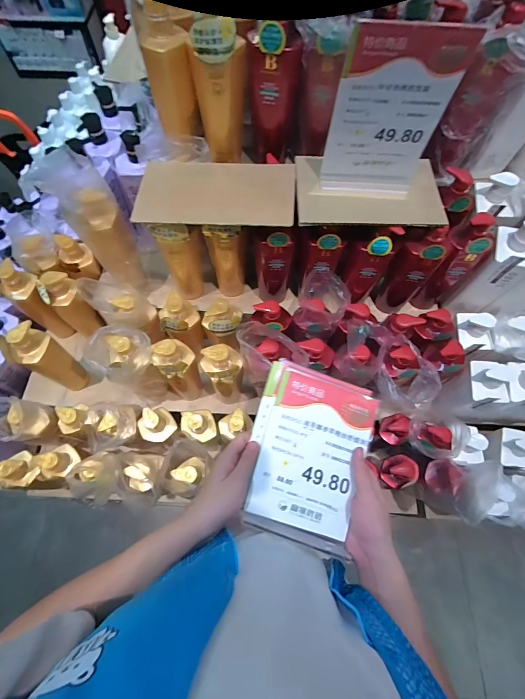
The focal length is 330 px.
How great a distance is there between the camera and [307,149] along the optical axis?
62.8cm

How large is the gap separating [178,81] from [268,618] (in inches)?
28.88

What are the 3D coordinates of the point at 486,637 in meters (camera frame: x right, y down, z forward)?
(0.919, 1.184, 1.359)

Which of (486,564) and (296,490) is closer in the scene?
(296,490)

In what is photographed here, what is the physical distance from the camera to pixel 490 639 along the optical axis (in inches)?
53.51

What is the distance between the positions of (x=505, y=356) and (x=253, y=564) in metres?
0.616

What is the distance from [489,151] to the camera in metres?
0.617

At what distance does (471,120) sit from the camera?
55.4cm

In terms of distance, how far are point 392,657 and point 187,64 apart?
79.6cm

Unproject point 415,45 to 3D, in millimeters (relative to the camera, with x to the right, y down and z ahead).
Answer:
(179, -358, 389)

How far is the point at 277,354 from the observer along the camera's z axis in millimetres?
617

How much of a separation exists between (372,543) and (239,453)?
7.94 inches

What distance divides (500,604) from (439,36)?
6.353 ft

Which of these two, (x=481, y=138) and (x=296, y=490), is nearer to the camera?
(x=296, y=490)

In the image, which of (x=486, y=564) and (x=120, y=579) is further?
(x=486, y=564)

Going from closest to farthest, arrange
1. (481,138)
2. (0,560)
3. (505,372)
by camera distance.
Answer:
(481,138), (505,372), (0,560)

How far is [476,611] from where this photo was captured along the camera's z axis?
136.9 cm

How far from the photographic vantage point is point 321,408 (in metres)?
0.487

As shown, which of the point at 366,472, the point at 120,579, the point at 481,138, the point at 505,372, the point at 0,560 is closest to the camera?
the point at 120,579

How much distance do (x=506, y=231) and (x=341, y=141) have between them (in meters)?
0.347

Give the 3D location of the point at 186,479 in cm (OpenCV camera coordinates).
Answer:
(-14.8, 25.1, 64.1)

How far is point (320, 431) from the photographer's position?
1.569 ft

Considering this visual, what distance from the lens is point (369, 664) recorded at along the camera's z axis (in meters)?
0.262
